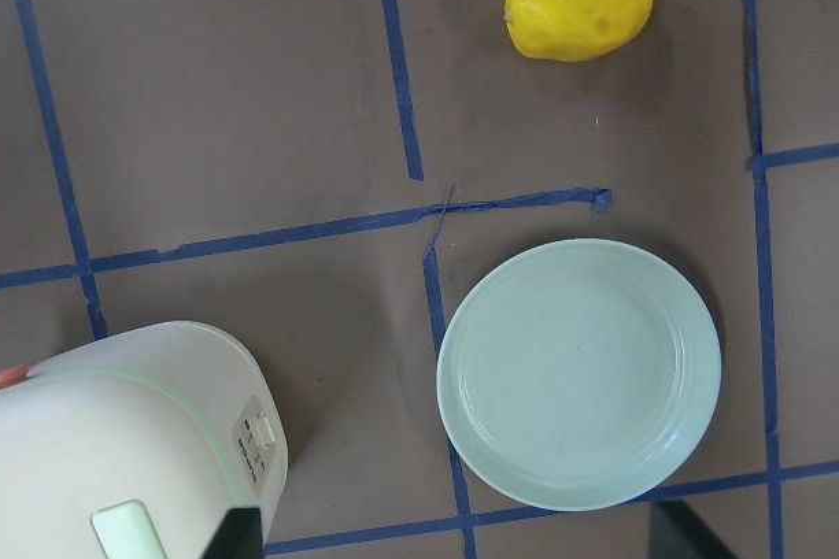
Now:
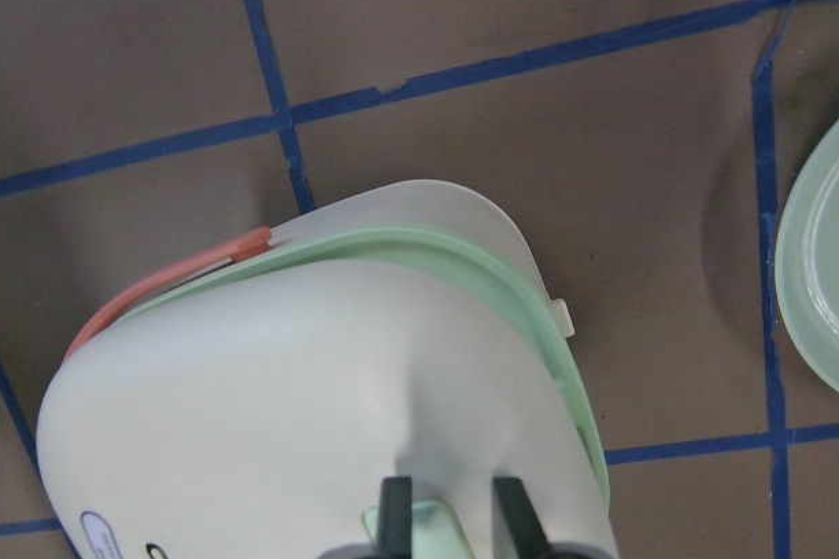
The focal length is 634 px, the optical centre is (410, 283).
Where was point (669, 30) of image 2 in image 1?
[364, 225]
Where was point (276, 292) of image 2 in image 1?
[7, 416]
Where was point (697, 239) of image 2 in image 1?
[394, 369]
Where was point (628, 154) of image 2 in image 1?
[342, 306]
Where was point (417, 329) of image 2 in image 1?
[93, 443]
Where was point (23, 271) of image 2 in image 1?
out of view
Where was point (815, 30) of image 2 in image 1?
[460, 231]
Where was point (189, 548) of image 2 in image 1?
out of view
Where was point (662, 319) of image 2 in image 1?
[374, 428]
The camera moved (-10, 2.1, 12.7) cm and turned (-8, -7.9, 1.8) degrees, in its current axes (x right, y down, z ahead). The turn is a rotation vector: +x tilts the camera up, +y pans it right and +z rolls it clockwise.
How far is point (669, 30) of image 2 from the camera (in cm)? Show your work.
Same point in image 1: (364, 225)
Lens distortion: small
Without the rotation = (364, 225) rotated by (8, 7.9, -1.8) degrees = (448, 134)
Shift in x = 448 - 669 = -221 px
Pixels from centre = 448 - 410 = 38 px
Depth = (focal length × move right - pixels from centre × move ahead) / shift = (634 × (-10) - 38 × 12.7) / (-221) = (-6340 - 482.6) / (-221) = -6822.6 / (-221) = 30.9 cm
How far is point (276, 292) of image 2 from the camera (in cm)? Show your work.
Same point in image 1: (7, 416)
Lens distortion: small
Without the rotation = (7, 416) rotated by (8, 7.9, -1.8) degrees = (129, 329)
Shift in x = 129 - 276 = -147 px
Pixels from centre = 129 - 410 = -281 px
Depth = (focal length × move right - pixels from centre × move ahead) / shift = (634 × (-10) - (-281) × 12.7) / (-147) = (-6340 - (-3568.7)) / (-147) = -2771.3 / (-147) = 18.9 cm
